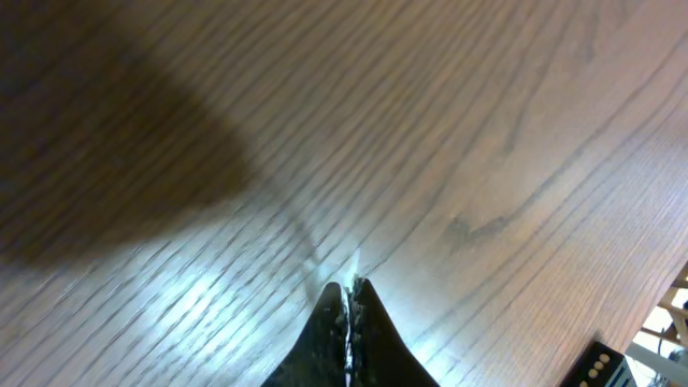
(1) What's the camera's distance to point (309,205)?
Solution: approx. 13.6 centimeters
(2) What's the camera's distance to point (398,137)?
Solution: approx. 14.9 centimeters
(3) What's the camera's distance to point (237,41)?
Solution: approx. 11.2 centimeters
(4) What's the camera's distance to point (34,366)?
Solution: approx. 10.6 centimeters
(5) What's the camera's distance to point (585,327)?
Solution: approx. 26.4 centimeters
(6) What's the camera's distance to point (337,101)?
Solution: approx. 13.2 centimeters
